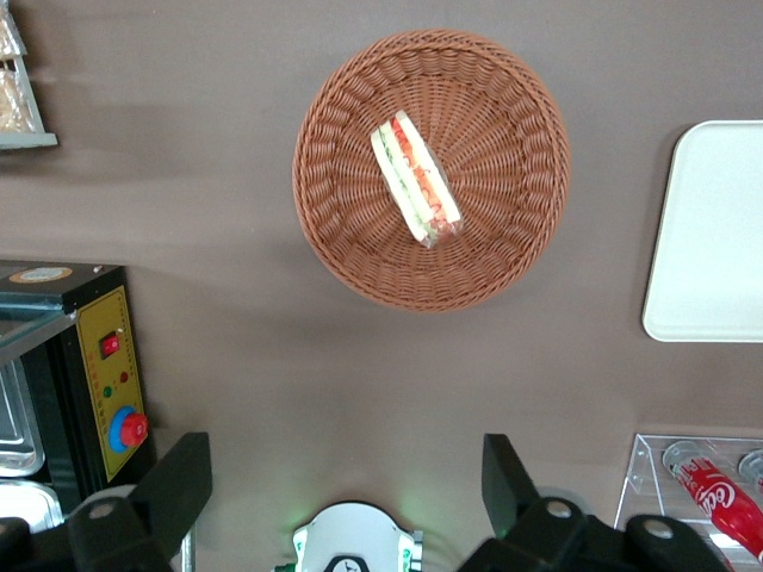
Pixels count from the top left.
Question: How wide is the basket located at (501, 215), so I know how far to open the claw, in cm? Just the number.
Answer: 29.1

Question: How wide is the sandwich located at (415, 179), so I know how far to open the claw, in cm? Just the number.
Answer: 5.2

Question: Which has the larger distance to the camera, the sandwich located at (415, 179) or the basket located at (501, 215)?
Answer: basket

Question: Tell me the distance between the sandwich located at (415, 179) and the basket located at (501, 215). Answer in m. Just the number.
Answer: 0.139

